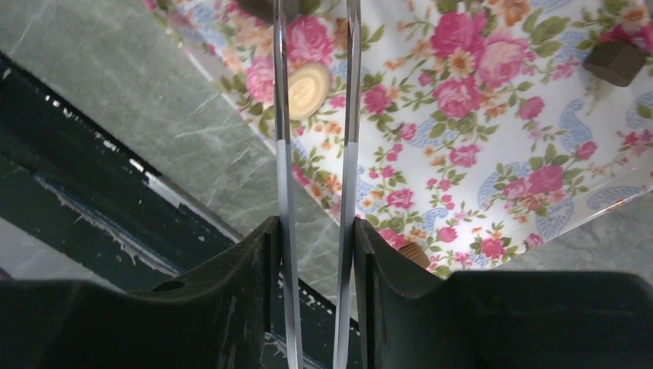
Horizontally, the dark brown chocolate at pixel (615,61) is offset from the gripper to the right.
The fingertips would draw level with the floral tray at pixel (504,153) after a forward move of 81 millimeters.
Moving straight along its axis, the tool tip reaches the level of the dark brown chocolate at pixel (615,61) after 88 millimeters.
The TCP must translate sideways to align with the floral tray, by 123 millimeters to the right.
